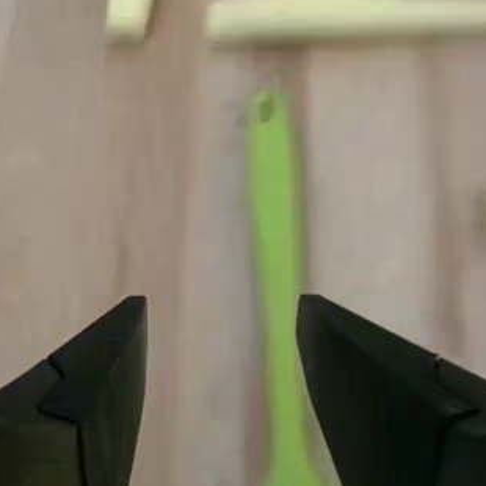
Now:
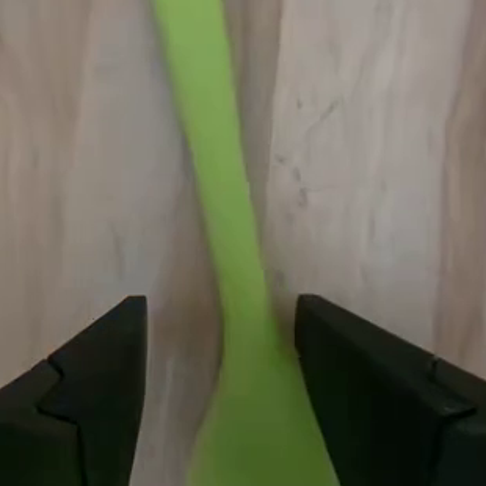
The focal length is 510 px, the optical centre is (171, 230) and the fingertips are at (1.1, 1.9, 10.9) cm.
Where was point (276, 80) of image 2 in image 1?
[316, 279]
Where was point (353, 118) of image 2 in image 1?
[370, 299]
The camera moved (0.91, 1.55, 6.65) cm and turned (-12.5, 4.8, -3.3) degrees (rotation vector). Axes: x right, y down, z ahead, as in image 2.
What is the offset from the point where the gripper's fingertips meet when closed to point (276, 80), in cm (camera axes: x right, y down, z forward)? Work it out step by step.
Same point in image 1: (316, 279)
Lens distortion: small
Without the rotation = (316, 279) rotated by (12.5, -4.8, 3.3) degrees = (271, 174)
Parallax in y = 174 - 80 = 94 px
Pixels from centre = 174 - 230 = -56 px
Depth = (focal length * move down - pixels from centre * move ahead) / parallax = (510 * 1.55 - (-56) * 6.65) / 94 = (790.5 - (-372.4)) / 94 = 1162.9 / 94 = 12.4 cm
Right of the camera = (x - centre x) * depth / focal length = (276 - 171) * 12.4 / 510 = 2.6 cm
Down from the camera = (y - centre y) * depth / focal length = (80 - 230) * 12.4 / 510 = -3.6 cm
Offset = (right, down, depth) - fingertips = (2.6, -3.6, 12.4) - (1.1, 1.9, 10.9) = (1.5, -5.5, 1.5) cm
Between the fingers? no
